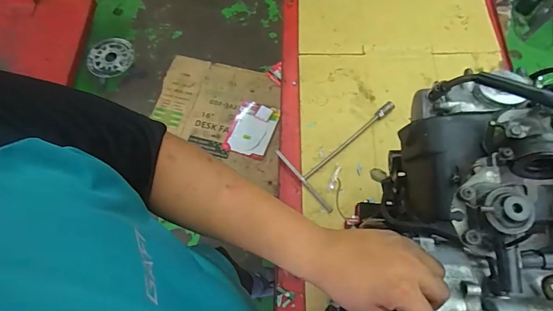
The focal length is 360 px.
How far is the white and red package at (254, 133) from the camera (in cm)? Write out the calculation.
Opposite edges: (263, 104), (241, 154)
True span ≈ 24.8 cm
Span in pixels = sqrt((263 - 241)^2 + (154 - 104)^2) = 55 px
Distance from the camera = focal length * true span / span in pixels = 360 * 24.8 / 55 = 162.3 cm
